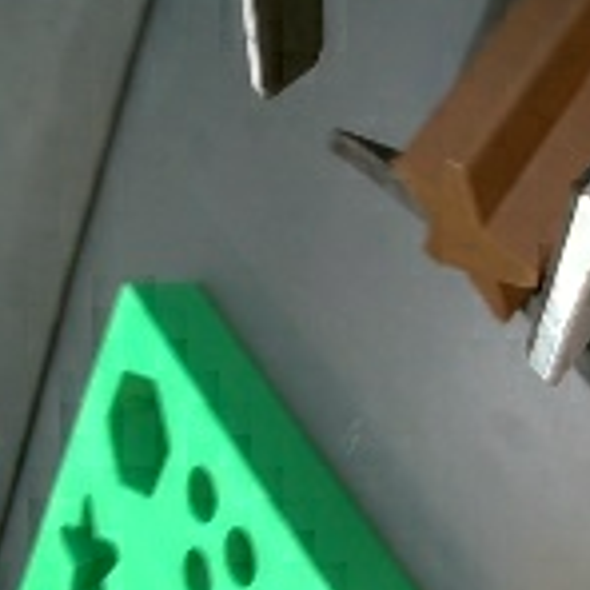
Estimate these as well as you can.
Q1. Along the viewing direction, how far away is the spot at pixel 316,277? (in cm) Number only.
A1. 32.9

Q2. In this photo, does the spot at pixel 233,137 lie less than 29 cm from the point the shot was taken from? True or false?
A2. False

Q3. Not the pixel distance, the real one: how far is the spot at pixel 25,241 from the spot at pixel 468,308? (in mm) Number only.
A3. 313

